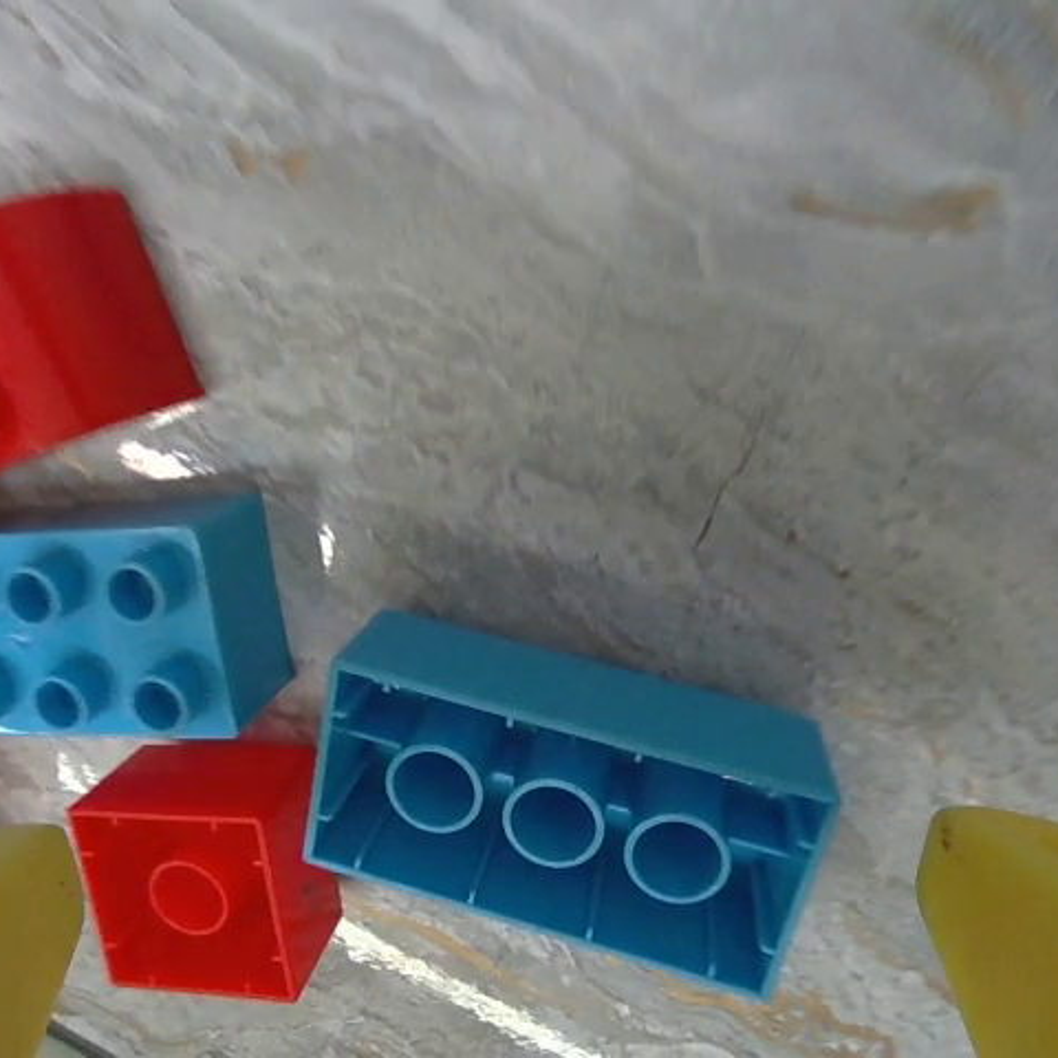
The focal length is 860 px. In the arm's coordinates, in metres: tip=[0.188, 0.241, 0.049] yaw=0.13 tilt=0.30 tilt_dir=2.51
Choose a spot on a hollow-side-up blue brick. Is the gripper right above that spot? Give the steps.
Hollow-side-up blue brick: at (565, 794)
Spot straight below the gripper: (529, 775)
Error right in the image ≈ 0.003 m
Error up in the image ≈ -0.006 m
Image right, in the arm's axes = (cos(yaw), sin(yaw)) = (cos(0.13), sin(0.13)) = (0.992, 0.130)
Image up, in the arm's axes = (-sin(yaw), cos(yaw)) = (-0.130, 0.992)
Move = error right × image right + error up × image up = 0.003 × (0.992, 0.130) + (-0.006) × (-0.130, 0.992) = (0.004, -0.006) m
Target = tip + move = (0.188, 0.241) + (0.004, -0.006) = (0.192, 0.235) m
Distance to move = √(0.004² + (-0.006)²) = 0.007 m
Lined up (within 0.02 m)? 0.007 < 0.02, so yes
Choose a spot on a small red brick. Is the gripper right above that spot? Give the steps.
Small red brick: at (201, 895)
Spot straight below the gripper: (529, 775)
Error right in the image ≈ -0.050 m
Error up in the image ≈ -0.026 m
Image right, in the arm's axes = (cos(yaw), sin(yaw)) = (cos(0.13), sin(0.13)) = (0.992, 0.130)
Image up, in the arm's axes = (-sin(yaw), cos(yaw)) = (-0.130, 0.992)
Move = error right × image right + error up × image up = -0.050 × (0.992, 0.130) + (-0.026) × (-0.130, 0.992) = (-0.046, -0.032) m
Target = tip + move = (0.188, 0.241) + (-0.046, -0.032) = (0.142, 0.209) m
Distance to move = √((-0.046)² + (-0.032)²) = 0.056 m
Lined up (within 0.02 m)? 0.056 ≥ 0.02, so no
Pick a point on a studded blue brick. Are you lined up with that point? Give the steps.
Studded blue brick: at (38, 642)
Spot straight below the gripper: (529, 775)
Error right in the image ≈ -0.072 m
Error up in the image ≈ 0.012 m
Image right, in the arm's axes = (cos(yaw), sin(yaw)) = (cos(0.13), sin(0.13)) = (0.992, 0.130)
Image up, in the arm's axes = (-sin(yaw), cos(yaw)) = (-0.130, 0.992)
Move = error right × image right + error up × image up = -0.072 × (0.992, 0.130) + 0.012 × (-0.130, 0.992) = (-0.073, 0.003) m
Target = tip + move = (0.188, 0.241) + (-0.073, 0.003) = (0.115, 0.244) m
Distance to move = √((-0.073)² + 0.003²) = 0.073 m
Lined up (within 0.02 m)? 0.073 ≥ 0.02, so no
